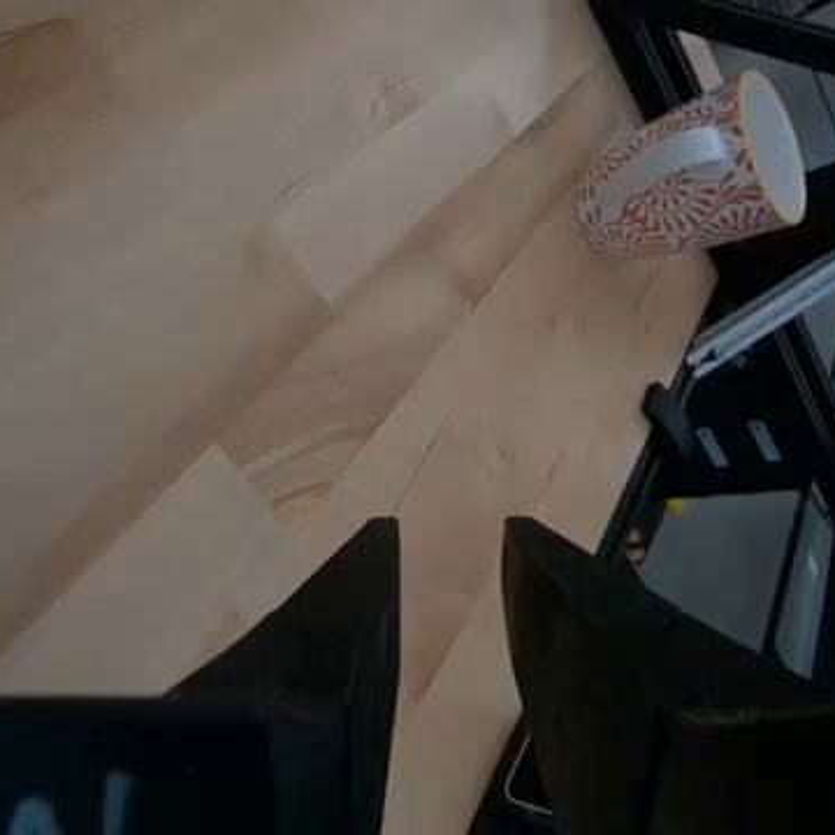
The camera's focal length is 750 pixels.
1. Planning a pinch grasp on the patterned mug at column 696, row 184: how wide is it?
About 7.6cm.
